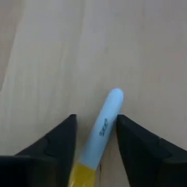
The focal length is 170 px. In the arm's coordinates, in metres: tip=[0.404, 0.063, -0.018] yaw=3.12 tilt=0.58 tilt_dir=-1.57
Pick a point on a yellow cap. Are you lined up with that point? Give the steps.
Yellow cap: at (82, 177)
Spot straight below the gripper: (96, 124)
Offset right in the image ≈ -0.009 m
Offset up in the image ≈ -0.028 m
Image right, in the arm's axes = (cos(yaw), sin(yaw)) = (cos(3.12), sin(3.12)) = (-1.000, 0.022)
Image up, in the arm's axes = (-sin(yaw), cos(yaw)) = (-0.022, -1.000)
Move = offset right × image right + offset up × image up = -0.009 × (-1.000, 0.022) + (-0.028) × (-0.022, -1.000) = (0.010, 0.028) m
Goal = tip + move = (0.404, 0.063) + (0.010, 0.028) = (0.414, 0.091) m
Distance to move = √(0.010² + 0.028²) = 0.030 m
Lined up (within 0.02 m)? 0.030 ≥ 0.02, so no
